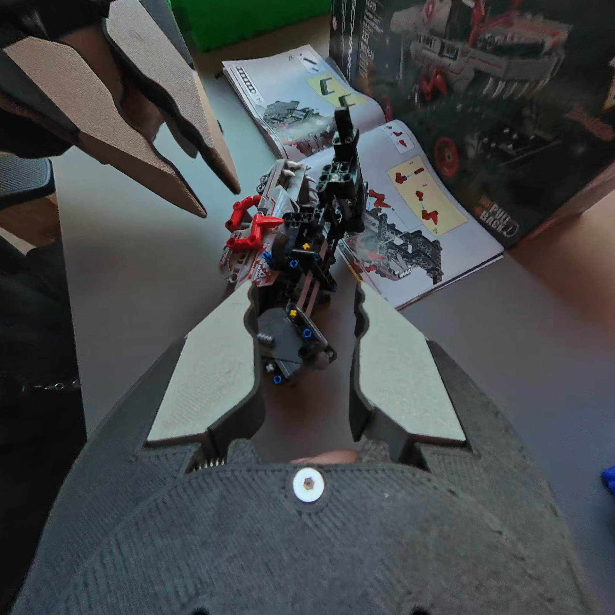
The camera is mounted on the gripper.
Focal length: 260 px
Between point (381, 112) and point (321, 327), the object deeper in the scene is point (381, 112).
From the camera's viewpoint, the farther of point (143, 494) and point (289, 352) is point (289, 352).
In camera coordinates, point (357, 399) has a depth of 2.9 in.
